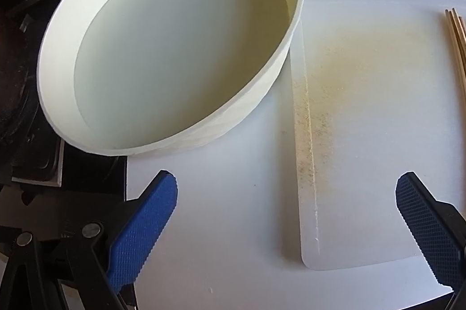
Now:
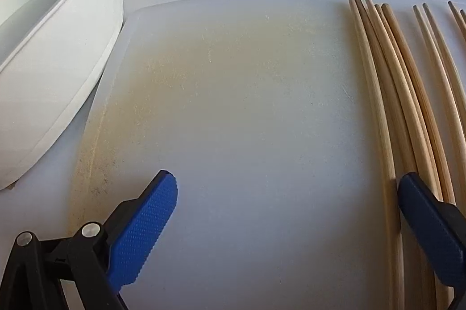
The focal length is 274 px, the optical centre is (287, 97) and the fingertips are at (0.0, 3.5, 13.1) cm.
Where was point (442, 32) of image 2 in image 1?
out of view
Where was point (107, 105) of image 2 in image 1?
[307, 77]
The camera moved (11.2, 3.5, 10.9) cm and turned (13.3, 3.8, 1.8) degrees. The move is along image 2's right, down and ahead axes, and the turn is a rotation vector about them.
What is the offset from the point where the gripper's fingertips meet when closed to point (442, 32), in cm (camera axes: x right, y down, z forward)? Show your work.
Same point in image 1: out of view, so can't triangulate
Estimated depth ≈ 18.3 cm
Right of the camera ≈ 11.9 cm
Down from the camera ≈ -5.0 cm
Offset = (right, down, depth) − fingertips = (11.9, -5.0, 18.3) − (0.0, 3.5, 13.1) = (11.9, -8.5, 5.2) cm
Between the fingers? no
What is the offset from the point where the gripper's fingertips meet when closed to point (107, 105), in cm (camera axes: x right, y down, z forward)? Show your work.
Same point in image 1: (307, 77)
Lens distortion: too large to triangulate
Estimated depth ≈ 14.1 cm
Right of the camera ≈ -10.9 cm
Down from the camera ≈ 0.5 cm
Offset = (right, down, depth) − fingertips = (-10.9, 0.5, 14.1) − (0.0, 3.5, 13.1) = (-10.9, -3.0, 1.0) cm
Between the fingers? no
